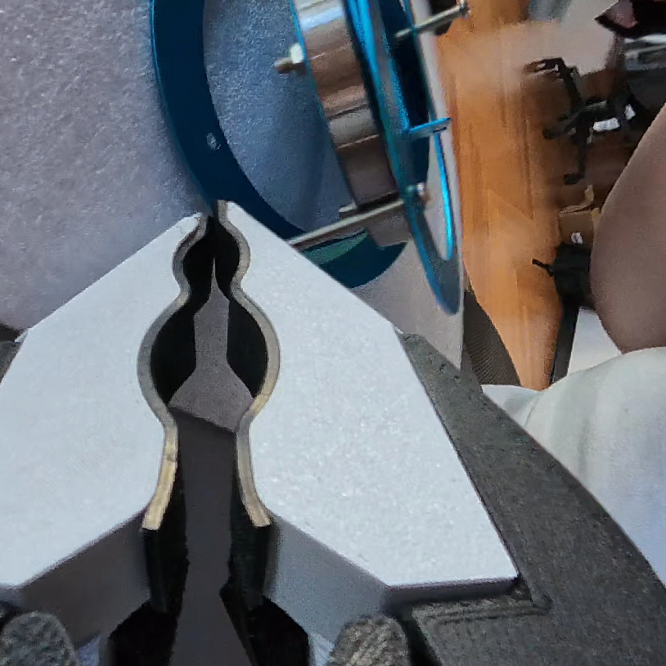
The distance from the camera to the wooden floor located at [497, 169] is 277.3 cm.
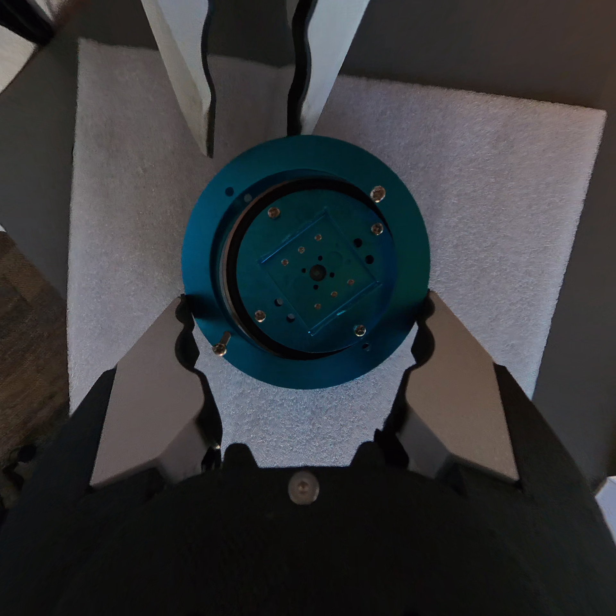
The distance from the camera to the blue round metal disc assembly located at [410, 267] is 11.9 cm.
